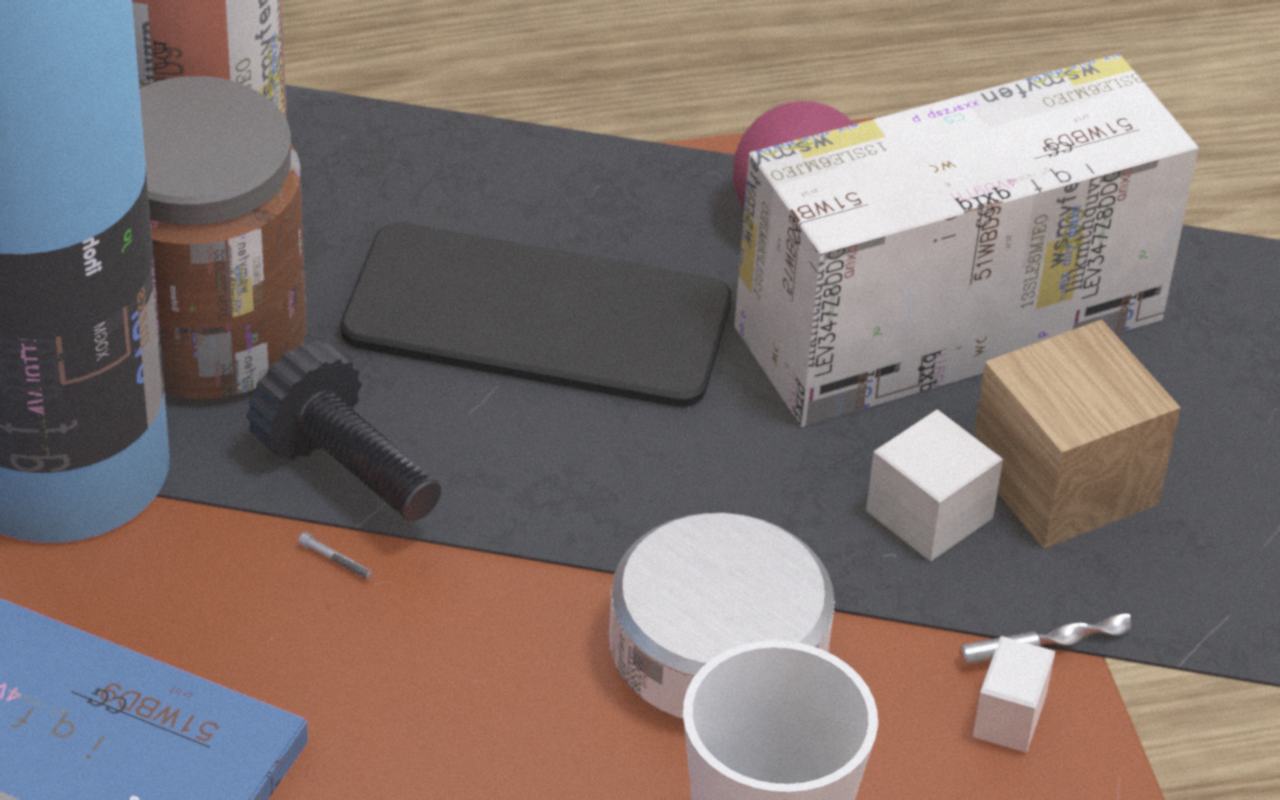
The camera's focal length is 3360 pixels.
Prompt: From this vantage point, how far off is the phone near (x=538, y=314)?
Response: Roughly 1.42 m.

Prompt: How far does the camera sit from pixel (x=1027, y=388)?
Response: It's roughly 1.33 m from the lens.

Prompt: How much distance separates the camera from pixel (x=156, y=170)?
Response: Pixel (x=156, y=170) sits about 1.32 m away.

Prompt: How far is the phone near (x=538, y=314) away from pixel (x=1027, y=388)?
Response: The distance is about 0.22 m.

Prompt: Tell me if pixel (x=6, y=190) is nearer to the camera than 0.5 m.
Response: No

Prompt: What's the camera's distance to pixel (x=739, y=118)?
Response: The depth is 2.53 m.

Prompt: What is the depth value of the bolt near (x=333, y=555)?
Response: The bolt near (x=333, y=555) sits about 1.33 m away.

